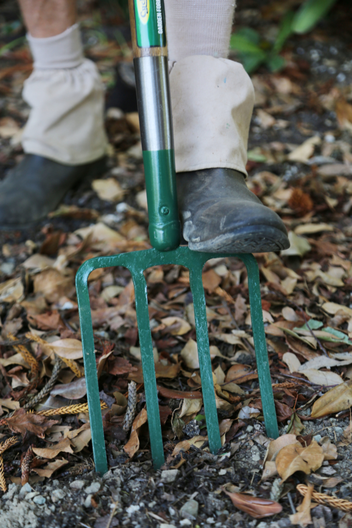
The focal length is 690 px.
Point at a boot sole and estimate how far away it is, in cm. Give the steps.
Pixel: (245, 242)
Edges: (189, 246), (287, 237)
Apparent span = sqrt((287 - 189)**2 + (246 - 237)**2) = 98 px
Physical span ~ 10.6 cm
Depth = focal length * physical span / apparent span = 690 * 10.6 / 98 = 74.6 cm
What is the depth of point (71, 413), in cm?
83.1
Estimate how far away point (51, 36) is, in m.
1.19
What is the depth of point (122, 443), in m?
0.80
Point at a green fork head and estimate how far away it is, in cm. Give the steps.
Pixel: (147, 344)
Edges: (158, 251), (161, 464)
Apparent span = sqrt((161 - 158)**2 + (464 - 251)**2) = 213 px
Physical span ~ 24.6 cm
Depth = focal length * physical span / apparent span = 690 * 24.6 / 213 = 79.7 cm
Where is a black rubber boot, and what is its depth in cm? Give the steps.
Pixel: (226, 214)
Edges: (177, 186), (285, 248)
Apparent span = sqrt((285 - 177)**2 + (248 - 186)**2) = 125 px
Physical span ~ 13.9 cm
Depth = focal length * physical span / apparent span = 690 * 13.9 / 125 = 76.7 cm
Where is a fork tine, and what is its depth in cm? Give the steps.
Pixel: (148, 370)
Edges: (138, 273), (158, 467)
Apparent span = sqrt((158 - 138)**2 + (467 - 273)**2) = 195 px
Physical span ~ 22.4 cm
Depth = focal length * physical span / apparent span = 690 * 22.4 / 195 = 79.3 cm
